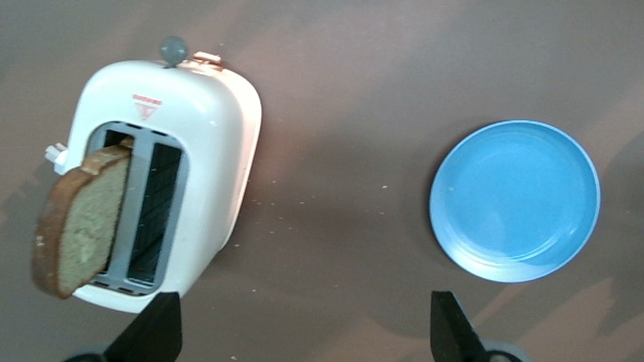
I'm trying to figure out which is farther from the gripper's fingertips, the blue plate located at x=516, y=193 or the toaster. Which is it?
blue plate

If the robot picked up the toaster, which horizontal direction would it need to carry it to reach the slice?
left

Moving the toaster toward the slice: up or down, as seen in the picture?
down

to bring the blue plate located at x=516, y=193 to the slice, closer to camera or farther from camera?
closer

